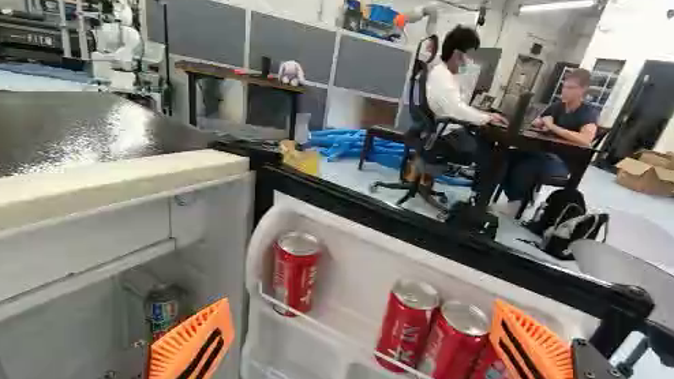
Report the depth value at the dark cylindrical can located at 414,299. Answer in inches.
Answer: I'd estimate 14.4 inches.
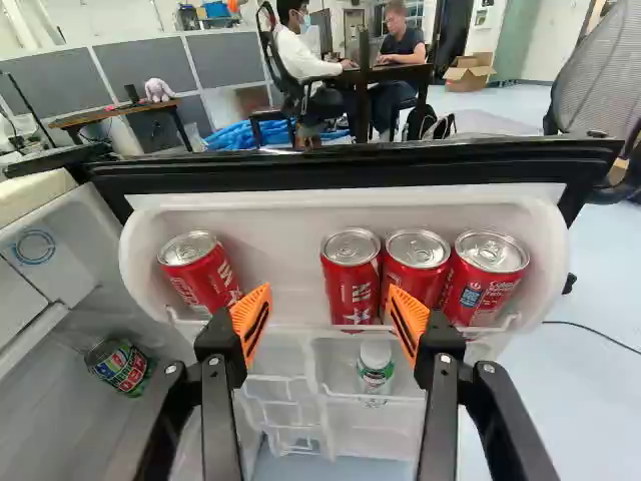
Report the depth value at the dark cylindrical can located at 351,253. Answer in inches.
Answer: I'd estimate 8.4 inches.
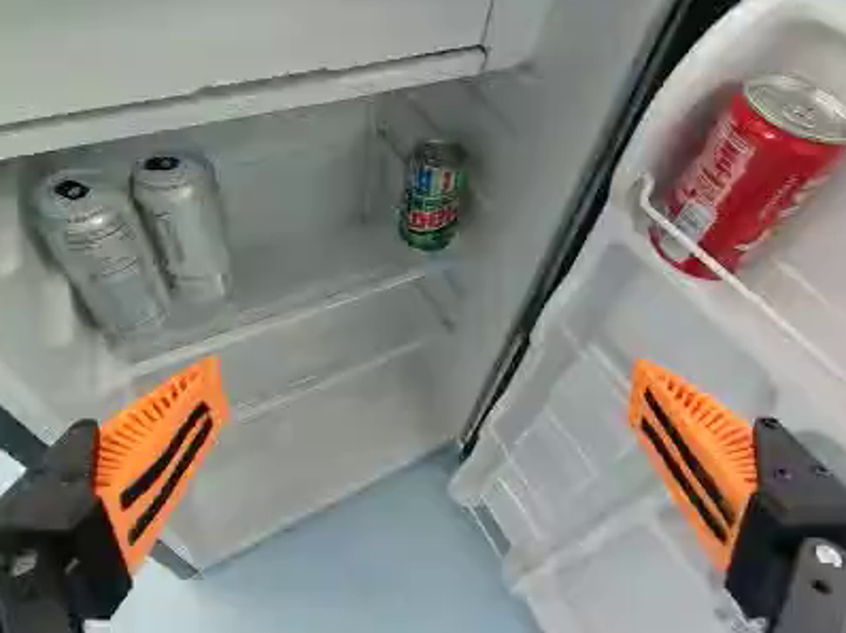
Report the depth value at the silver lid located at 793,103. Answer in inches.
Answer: I'd estimate 9.6 inches.
